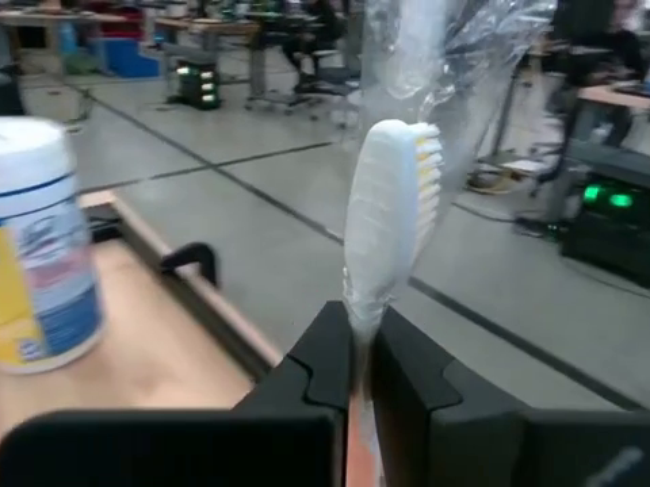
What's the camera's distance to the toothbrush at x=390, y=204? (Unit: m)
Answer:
0.08 meters
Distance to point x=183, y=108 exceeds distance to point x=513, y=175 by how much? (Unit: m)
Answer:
1.34 meters
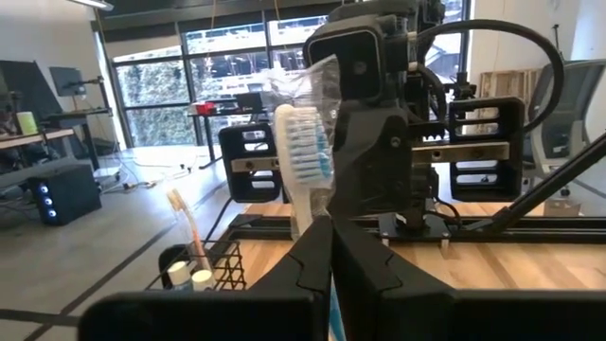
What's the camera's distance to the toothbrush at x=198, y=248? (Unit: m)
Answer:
0.41 meters
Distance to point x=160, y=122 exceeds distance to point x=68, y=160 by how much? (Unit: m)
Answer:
1.73 meters
